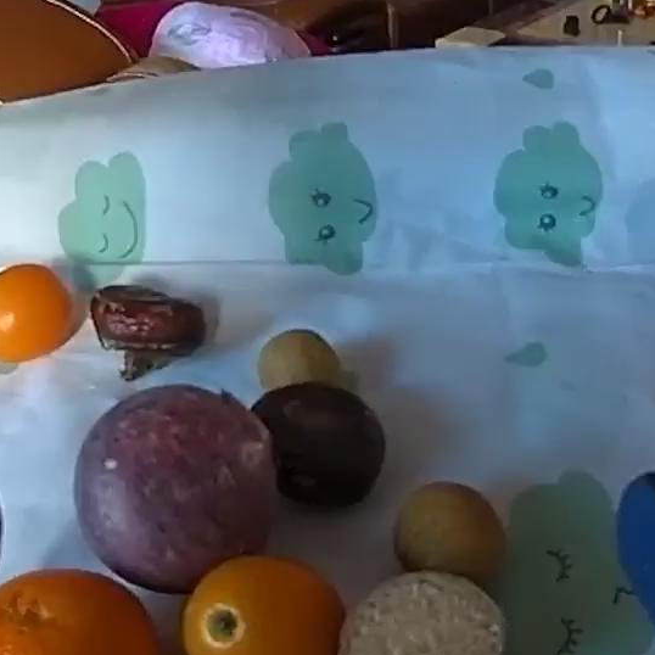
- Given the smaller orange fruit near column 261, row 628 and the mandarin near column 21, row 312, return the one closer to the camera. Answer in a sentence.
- Depth-wise, of the smaller orange fruit near column 261, row 628 and the mandarin near column 21, row 312, the nearer is the smaller orange fruit.
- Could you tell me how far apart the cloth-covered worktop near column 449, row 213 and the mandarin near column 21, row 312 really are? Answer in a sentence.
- The cloth-covered worktop near column 449, row 213 and the mandarin near column 21, row 312 are 173 mm apart.
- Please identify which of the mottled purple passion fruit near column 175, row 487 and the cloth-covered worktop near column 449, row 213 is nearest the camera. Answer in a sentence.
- For the mottled purple passion fruit near column 175, row 487 versus the cloth-covered worktop near column 449, row 213, closer to the camera is the mottled purple passion fruit.
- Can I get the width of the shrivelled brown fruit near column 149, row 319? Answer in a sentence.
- The real-world width of the shrivelled brown fruit near column 149, row 319 is close to 35 mm.
